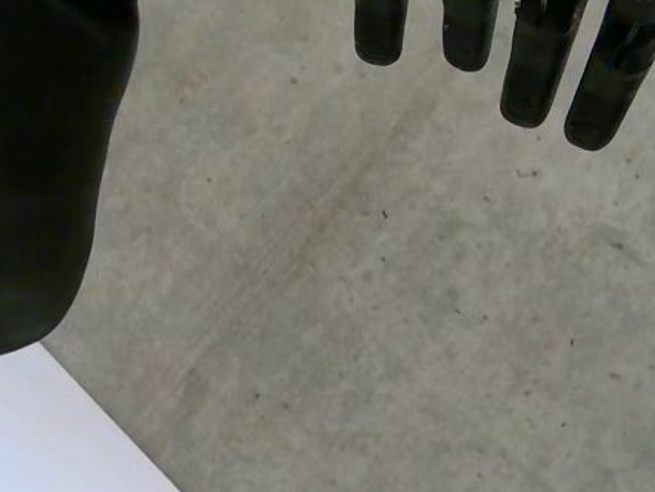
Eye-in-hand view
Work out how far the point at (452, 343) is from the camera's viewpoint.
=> 26.3 in
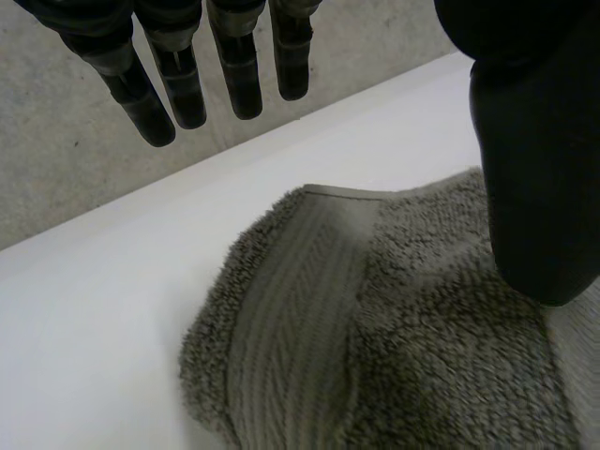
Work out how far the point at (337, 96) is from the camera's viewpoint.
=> 28.8 in
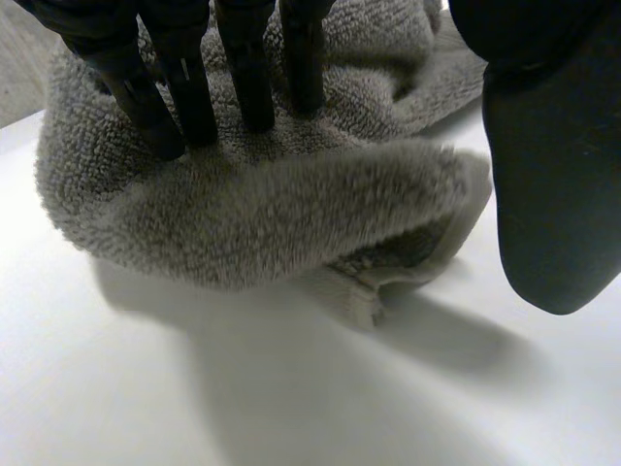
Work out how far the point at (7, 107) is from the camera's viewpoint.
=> 21.0 in
